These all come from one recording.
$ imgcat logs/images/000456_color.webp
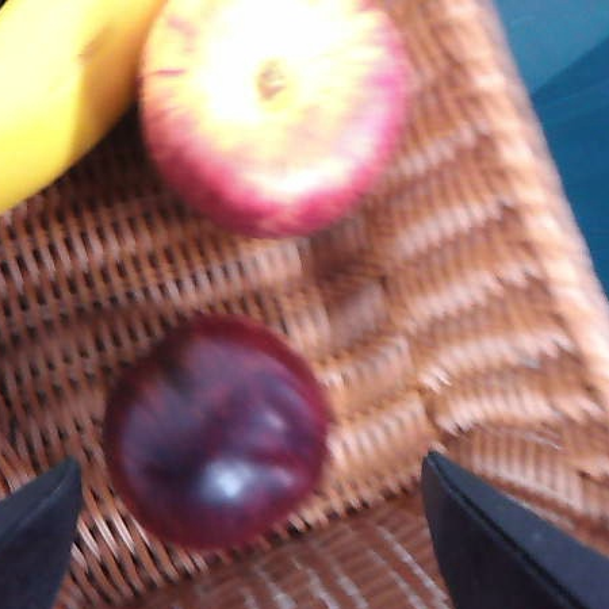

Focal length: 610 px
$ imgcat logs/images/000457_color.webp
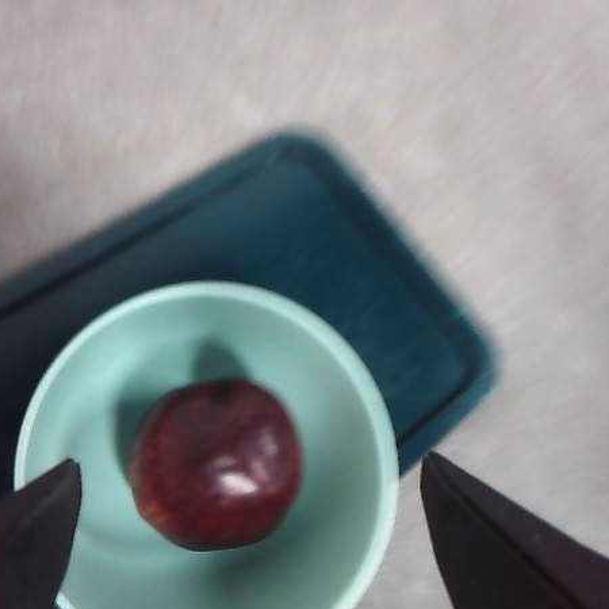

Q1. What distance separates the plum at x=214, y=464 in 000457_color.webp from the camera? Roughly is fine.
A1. 8 inches

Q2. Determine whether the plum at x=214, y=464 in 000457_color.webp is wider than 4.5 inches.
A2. No

